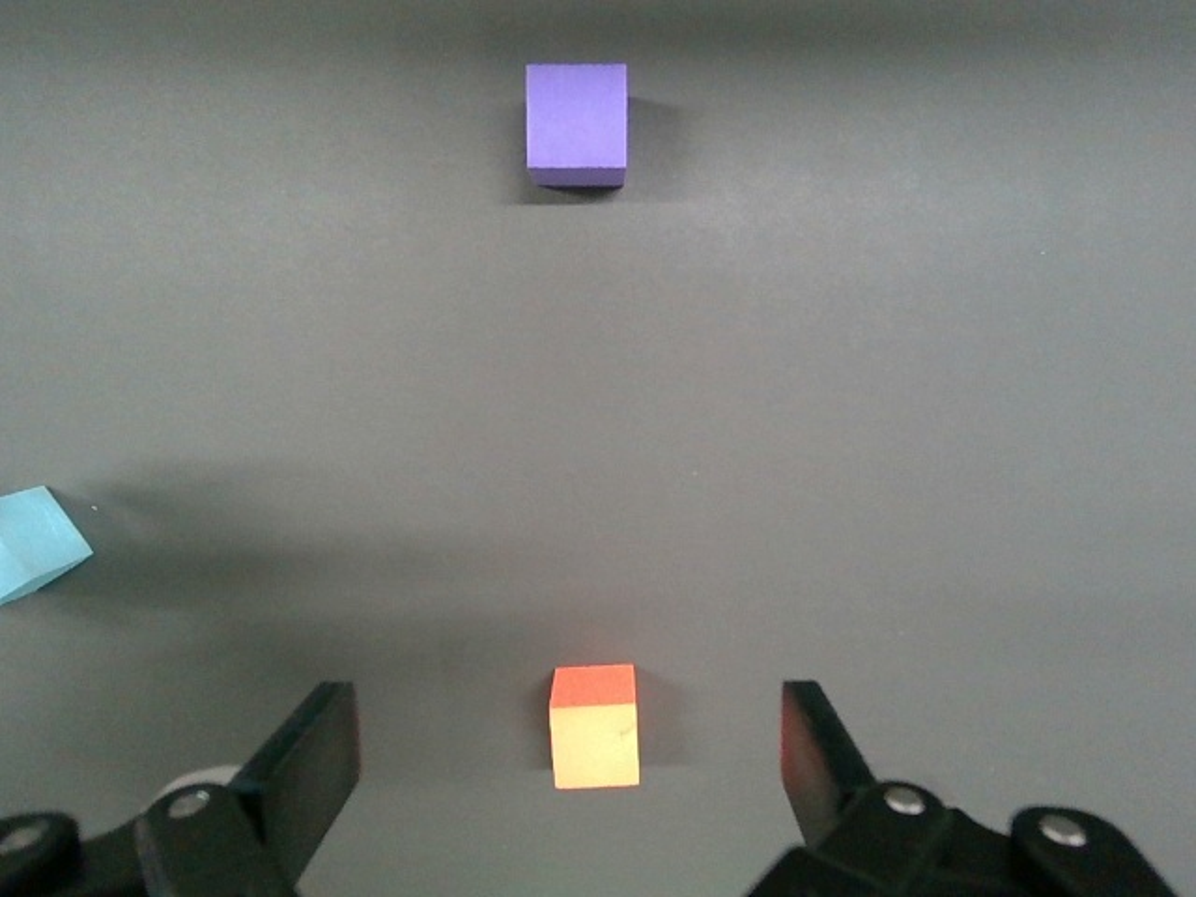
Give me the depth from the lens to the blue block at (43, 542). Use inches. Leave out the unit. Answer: 20.3
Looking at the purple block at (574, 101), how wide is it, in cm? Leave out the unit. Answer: 6.0
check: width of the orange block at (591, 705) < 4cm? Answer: no
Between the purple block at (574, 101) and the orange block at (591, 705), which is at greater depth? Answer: orange block
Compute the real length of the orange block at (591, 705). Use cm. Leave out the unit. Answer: 8.4
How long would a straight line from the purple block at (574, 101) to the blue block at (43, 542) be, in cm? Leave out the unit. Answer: 48.2
